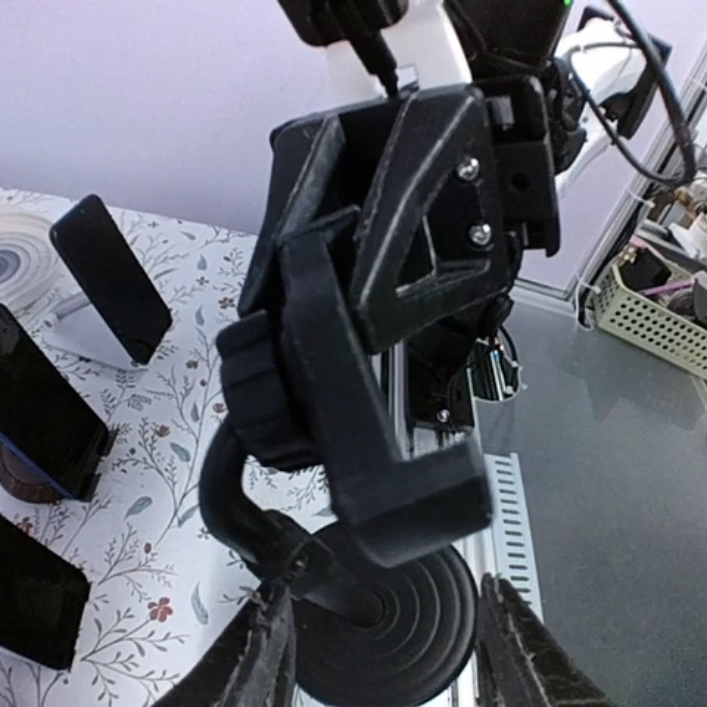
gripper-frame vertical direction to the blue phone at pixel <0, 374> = down
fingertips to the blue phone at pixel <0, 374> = 0.300 m
